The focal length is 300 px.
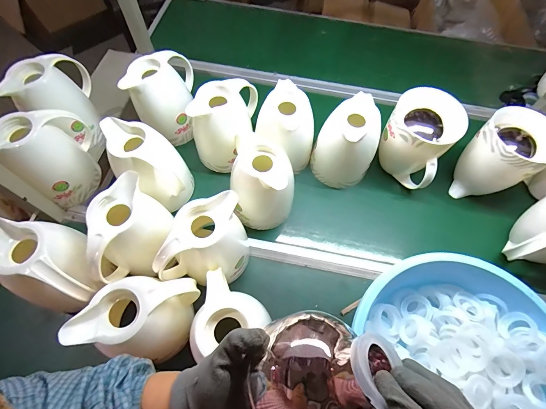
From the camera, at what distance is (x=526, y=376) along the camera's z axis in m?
0.515

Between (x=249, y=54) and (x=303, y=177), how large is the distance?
0.550m

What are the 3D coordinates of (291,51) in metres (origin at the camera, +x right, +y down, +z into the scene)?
(0.066, -0.540, 1.056)

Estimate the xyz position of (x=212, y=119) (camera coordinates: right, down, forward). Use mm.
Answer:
(-129, -179, 635)

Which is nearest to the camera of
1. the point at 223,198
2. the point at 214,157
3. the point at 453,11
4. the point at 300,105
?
the point at 223,198

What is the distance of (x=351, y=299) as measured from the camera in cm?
64.1

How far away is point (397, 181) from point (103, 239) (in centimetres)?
69.0

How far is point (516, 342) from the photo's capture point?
52.3 cm

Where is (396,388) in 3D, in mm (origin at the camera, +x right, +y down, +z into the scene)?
(95, 142, 231)

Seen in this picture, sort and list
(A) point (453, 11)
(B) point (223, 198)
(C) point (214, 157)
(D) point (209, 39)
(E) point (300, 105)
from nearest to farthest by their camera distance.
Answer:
(B) point (223, 198)
(E) point (300, 105)
(C) point (214, 157)
(D) point (209, 39)
(A) point (453, 11)

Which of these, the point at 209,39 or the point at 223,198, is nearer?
the point at 223,198

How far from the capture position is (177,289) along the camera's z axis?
48.0 cm

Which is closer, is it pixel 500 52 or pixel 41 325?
pixel 41 325

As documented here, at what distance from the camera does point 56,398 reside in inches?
11.82

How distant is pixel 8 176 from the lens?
56.4 centimetres

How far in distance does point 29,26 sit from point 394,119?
244.0 centimetres

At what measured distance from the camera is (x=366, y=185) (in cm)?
80.6

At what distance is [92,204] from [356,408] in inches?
19.31

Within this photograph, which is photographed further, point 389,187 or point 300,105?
point 389,187

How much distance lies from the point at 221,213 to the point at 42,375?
1.002 ft

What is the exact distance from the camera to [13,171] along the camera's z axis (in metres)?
0.577

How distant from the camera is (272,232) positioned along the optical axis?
712mm

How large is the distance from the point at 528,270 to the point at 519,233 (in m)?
0.119
